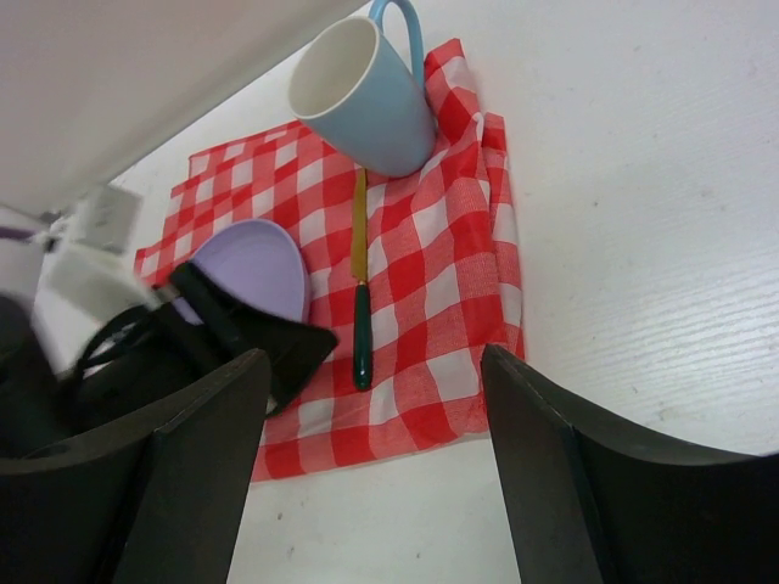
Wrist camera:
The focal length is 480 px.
[request] How big is the sideways gap from the hand to the mug at 356,94, and which way in centimetres?
[reply] left by 1.7 centimeters
[request] How far the fingers are from the cloth at 442,225 in centimetres?
[reply] around 19.4 centimeters
[request] Tool tip moves 38 centimeters along its heading. Still short of the mug at 356,94 afterwards? Answer yes or no.
[reply] no
